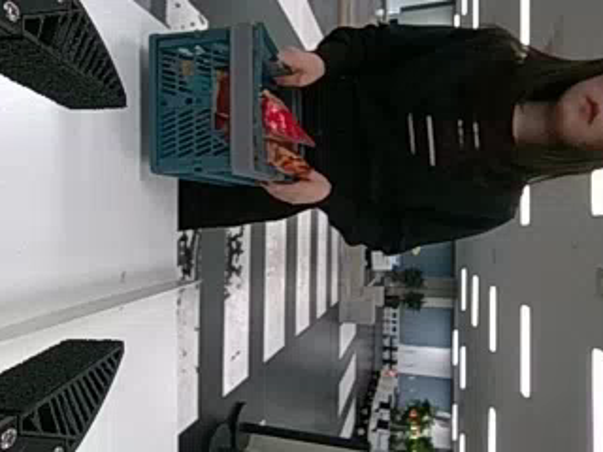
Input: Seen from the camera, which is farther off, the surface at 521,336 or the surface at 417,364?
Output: the surface at 417,364
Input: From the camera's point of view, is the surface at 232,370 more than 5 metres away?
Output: no
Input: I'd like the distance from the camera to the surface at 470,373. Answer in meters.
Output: roughly 10.40 metres
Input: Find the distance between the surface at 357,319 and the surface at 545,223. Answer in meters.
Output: roughly 3.01 metres
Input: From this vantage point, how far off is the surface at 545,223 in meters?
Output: roughly 5.15 metres
